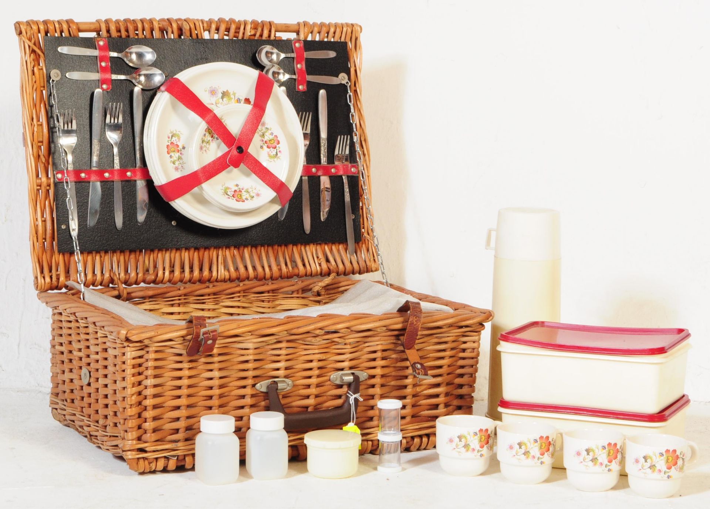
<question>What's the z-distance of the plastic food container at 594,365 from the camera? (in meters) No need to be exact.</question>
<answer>1.62 m</answer>
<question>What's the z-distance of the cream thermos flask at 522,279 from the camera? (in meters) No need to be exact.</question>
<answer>1.80 m</answer>
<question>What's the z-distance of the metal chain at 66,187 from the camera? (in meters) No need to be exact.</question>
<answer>1.86 m</answer>
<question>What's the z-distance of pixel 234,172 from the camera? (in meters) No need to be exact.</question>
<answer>1.95 m</answer>
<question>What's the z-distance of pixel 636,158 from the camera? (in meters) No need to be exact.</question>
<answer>2.01 m</answer>
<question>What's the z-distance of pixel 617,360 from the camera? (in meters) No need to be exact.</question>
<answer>1.61 m</answer>
